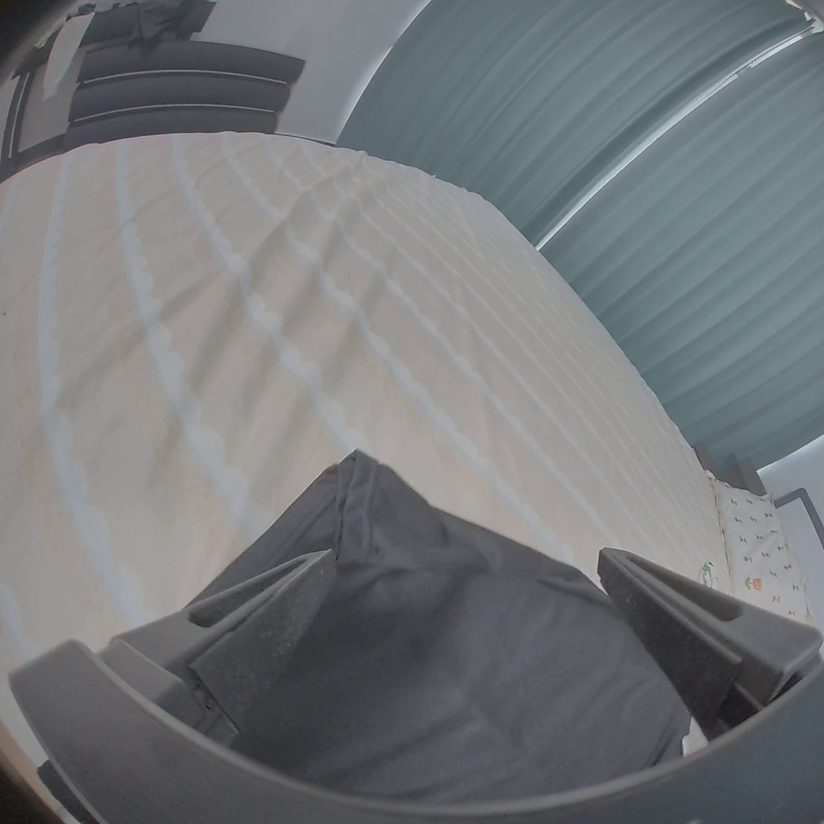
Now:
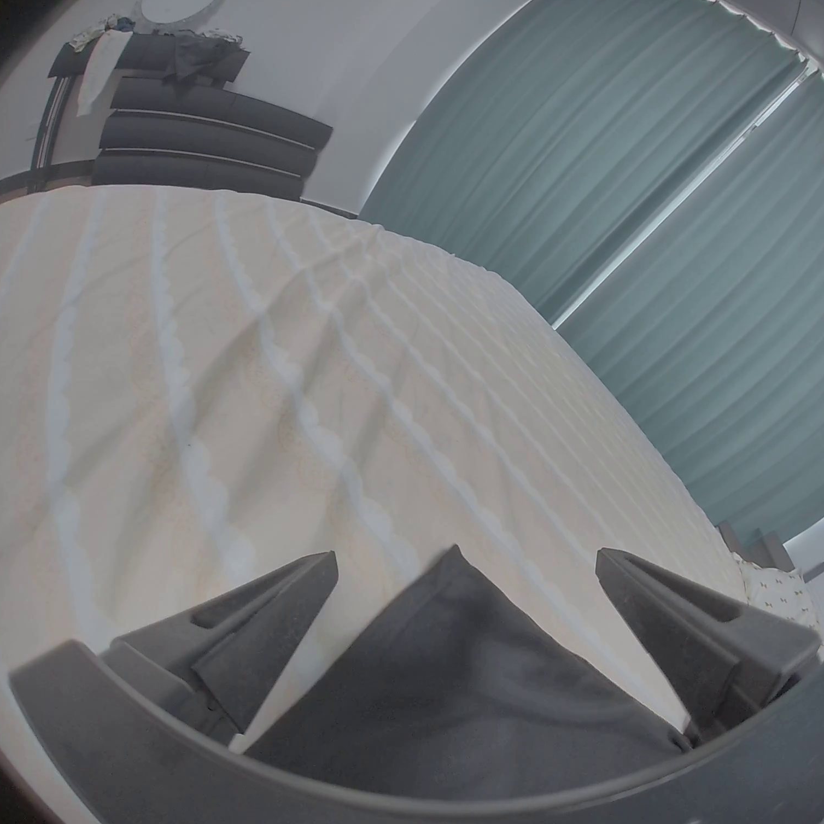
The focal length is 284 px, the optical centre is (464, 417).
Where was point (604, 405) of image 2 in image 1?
[579, 316]
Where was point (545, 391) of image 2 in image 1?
[518, 292]
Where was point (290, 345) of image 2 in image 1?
[307, 242]
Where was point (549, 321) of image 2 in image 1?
[533, 243]
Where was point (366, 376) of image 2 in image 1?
[365, 264]
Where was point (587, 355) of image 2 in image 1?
[570, 276]
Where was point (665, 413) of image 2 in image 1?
[644, 333]
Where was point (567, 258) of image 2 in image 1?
[550, 180]
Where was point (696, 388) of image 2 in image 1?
[675, 311]
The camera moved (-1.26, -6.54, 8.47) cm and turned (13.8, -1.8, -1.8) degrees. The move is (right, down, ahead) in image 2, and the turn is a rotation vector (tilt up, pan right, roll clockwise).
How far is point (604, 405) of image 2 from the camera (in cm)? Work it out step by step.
Same point in image 1: (579, 316)
Lens distortion: too large to triangulate
Depth: about 77.0 cm
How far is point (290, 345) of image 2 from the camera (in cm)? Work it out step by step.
Same point in image 1: (307, 242)
Lens distortion: too large to triangulate
Depth: about 19.3 cm
